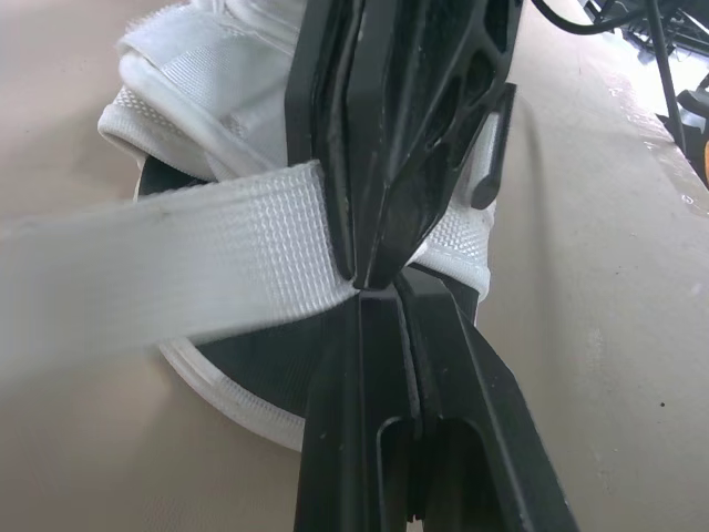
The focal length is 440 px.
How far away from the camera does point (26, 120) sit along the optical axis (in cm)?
16.0

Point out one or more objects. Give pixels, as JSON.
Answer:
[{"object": "white strap", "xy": [167, 267]}]

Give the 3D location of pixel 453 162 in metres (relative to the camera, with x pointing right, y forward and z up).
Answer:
(0.017, 0.075, 0.018)

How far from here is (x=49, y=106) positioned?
0.166m

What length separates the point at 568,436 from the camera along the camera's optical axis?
11.6 cm

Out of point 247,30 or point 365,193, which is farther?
point 247,30

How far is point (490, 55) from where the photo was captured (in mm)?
70

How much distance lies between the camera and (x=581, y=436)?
0.117 metres

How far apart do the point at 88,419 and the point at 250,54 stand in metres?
0.099

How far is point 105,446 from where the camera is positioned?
0.092m

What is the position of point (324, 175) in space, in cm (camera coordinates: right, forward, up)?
(-0.5, 6.8, 1.4)

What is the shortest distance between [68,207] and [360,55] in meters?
0.117

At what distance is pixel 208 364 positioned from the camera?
0.096m

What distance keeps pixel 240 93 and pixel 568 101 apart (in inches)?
9.66

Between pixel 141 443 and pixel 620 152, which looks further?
pixel 620 152

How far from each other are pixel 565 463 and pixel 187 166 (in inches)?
4.93

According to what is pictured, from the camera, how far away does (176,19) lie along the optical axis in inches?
4.69

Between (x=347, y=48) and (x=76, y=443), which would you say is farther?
(x=76, y=443)
